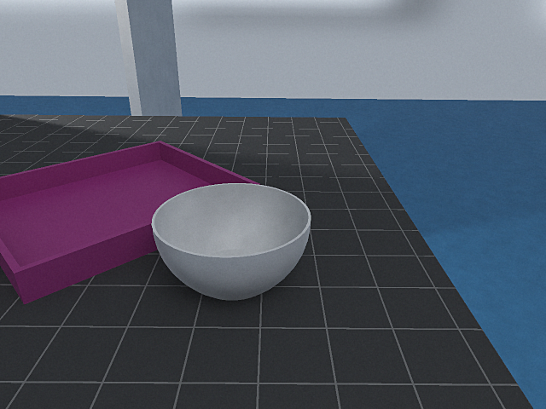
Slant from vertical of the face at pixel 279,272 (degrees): 19
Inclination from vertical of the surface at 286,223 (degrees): 21
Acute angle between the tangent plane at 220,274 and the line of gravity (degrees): 9
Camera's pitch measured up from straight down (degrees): 64
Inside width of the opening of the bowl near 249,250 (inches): 4.8
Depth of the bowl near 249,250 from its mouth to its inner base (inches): 2.2
